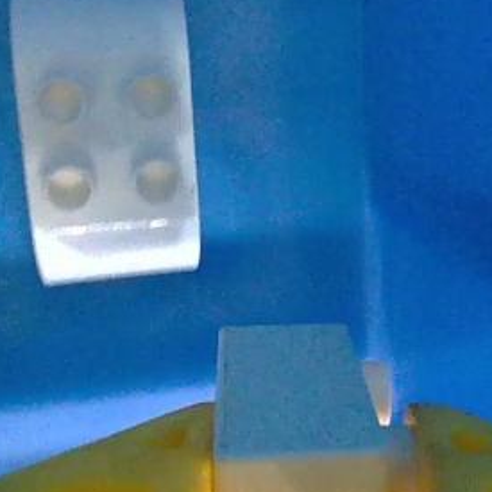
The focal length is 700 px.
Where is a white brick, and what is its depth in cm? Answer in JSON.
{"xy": [281, 466], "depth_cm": 7.3}
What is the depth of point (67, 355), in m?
0.16
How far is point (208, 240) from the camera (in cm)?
16.0
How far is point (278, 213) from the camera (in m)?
0.16
